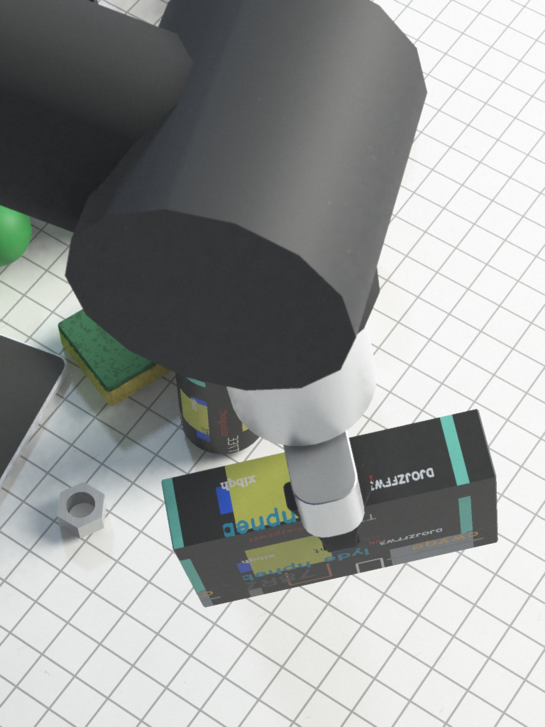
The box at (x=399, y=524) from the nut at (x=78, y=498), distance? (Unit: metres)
0.44 m

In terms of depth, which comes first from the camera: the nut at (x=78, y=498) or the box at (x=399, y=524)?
Closer: the box

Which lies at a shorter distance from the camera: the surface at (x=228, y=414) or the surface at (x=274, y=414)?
I'd say the surface at (x=274, y=414).

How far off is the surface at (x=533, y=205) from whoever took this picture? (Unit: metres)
Close to 1.39 m.

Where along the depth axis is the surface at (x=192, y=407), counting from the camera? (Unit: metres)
It's about 1.22 m away.

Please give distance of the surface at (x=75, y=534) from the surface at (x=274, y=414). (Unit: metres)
I get 0.53 m.

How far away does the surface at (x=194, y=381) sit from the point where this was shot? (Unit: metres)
1.19 m, roughly.

